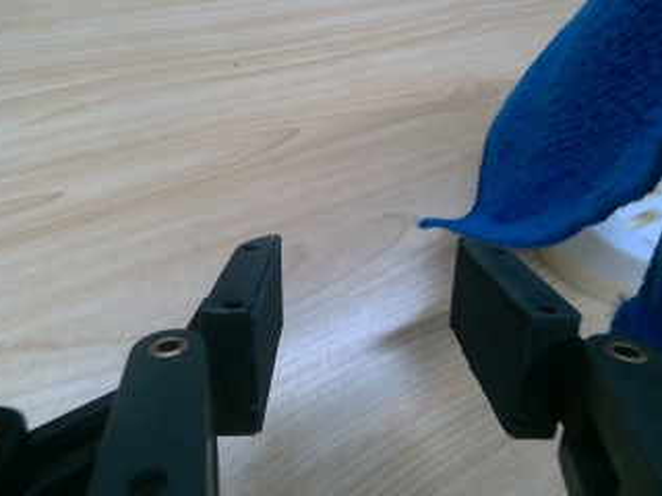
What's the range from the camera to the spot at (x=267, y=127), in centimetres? 20.1
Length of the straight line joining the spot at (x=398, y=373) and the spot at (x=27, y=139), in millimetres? 175
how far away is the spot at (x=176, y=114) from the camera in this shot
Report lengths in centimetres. 20.1
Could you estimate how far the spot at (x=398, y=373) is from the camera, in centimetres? 13.7
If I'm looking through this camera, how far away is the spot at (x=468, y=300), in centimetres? 9.7
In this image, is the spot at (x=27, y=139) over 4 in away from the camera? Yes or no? Yes
